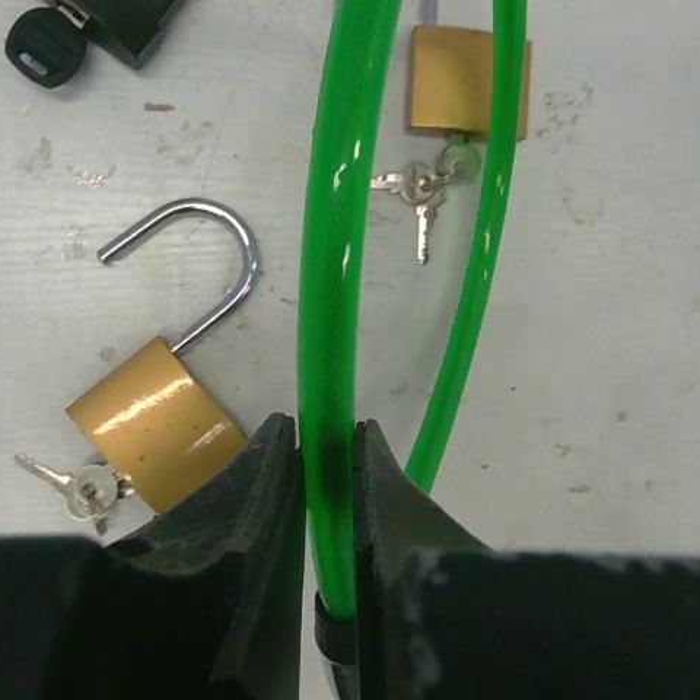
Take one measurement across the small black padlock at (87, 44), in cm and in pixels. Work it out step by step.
Actual size ≈ 5.7 cm
Opposite edges: (6, 44), (158, 44)
Size in pixels = 158 - 6 = 152 px
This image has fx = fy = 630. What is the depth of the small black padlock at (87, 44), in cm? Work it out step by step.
Distance = focal length · actual size / size in pixels = 630 · 5.7 / 152 = 23.6 cm
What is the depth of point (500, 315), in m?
0.315
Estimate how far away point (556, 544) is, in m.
0.333
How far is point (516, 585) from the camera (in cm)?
3.2
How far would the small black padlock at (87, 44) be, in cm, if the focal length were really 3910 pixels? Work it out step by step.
Distance = focal length · actual size / size in pixels = 3910 · 5.7 / 152 = 146.6 cm
